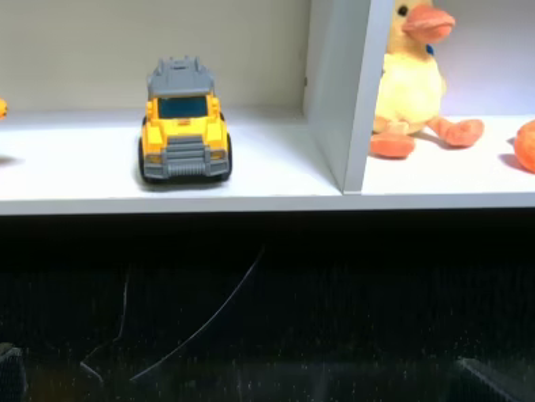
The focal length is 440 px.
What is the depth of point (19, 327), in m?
0.333
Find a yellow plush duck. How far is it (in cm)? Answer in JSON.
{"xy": [413, 87], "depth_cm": 33.4}
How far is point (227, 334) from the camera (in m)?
0.321
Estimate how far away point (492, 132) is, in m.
0.371
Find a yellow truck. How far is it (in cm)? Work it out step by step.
Location: (186, 151)
Edges: (143, 121), (223, 118)
Span in the image = √((223 - 143)² + (121 - 118)²) = 80 px
Actual span ≈ 5.3 cm
Distance = focal length · actual span / span in the image = 440 · 5.3 / 80 = 29.1 cm
